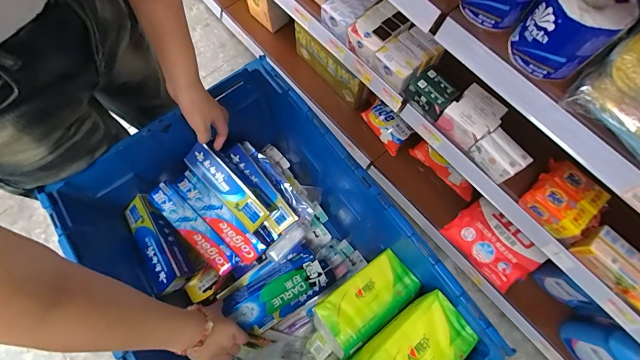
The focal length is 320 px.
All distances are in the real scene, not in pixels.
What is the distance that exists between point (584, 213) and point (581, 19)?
1.381 ft

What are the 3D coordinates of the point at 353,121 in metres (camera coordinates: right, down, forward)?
(0.125, -0.221, 1.202)

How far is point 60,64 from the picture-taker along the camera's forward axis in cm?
36.8

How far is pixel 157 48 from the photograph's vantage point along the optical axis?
1.294ft

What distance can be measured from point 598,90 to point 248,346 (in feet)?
2.28

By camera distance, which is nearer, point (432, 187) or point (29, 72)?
point (29, 72)

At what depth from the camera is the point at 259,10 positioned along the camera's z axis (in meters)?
1.21

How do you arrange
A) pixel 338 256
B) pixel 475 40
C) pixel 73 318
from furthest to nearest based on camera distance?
pixel 338 256
pixel 475 40
pixel 73 318

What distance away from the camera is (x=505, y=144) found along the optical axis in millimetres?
708

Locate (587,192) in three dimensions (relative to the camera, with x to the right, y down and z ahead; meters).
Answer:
(0.560, 0.027, 0.667)

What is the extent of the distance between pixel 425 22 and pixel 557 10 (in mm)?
192

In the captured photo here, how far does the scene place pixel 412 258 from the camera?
0.50 meters

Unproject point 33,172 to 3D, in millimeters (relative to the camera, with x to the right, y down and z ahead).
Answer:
(-386, -10, 430)

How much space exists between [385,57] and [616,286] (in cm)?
68.5

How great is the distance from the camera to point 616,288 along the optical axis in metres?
0.65

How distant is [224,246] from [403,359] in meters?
0.35

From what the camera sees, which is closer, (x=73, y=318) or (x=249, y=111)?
(x=73, y=318)

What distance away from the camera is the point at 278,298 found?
0.58 meters

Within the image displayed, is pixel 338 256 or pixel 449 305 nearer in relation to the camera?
pixel 449 305

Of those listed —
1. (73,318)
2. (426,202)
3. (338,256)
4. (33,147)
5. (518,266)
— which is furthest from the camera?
(426,202)

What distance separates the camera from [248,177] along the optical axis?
61.3cm

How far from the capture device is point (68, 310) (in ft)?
0.84

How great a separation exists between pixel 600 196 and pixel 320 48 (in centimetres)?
85.7
